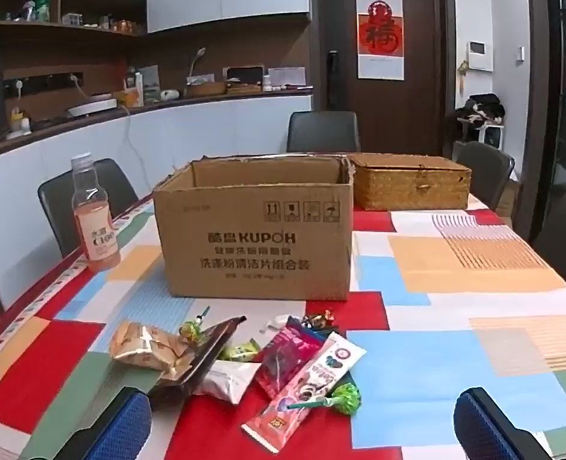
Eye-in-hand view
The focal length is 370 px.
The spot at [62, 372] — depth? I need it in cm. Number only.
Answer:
33.8
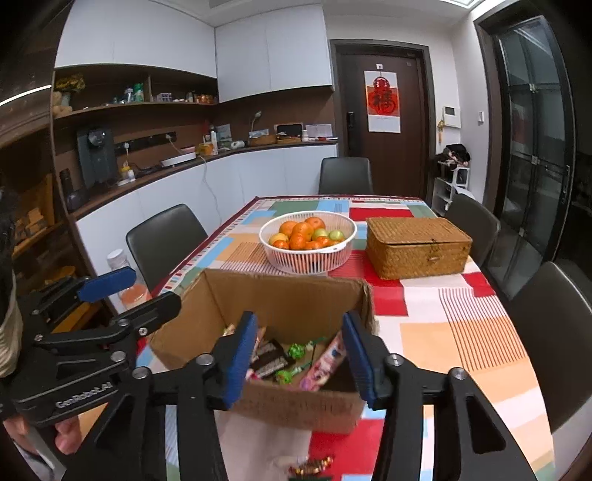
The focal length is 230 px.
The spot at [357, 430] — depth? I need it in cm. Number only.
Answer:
22.7
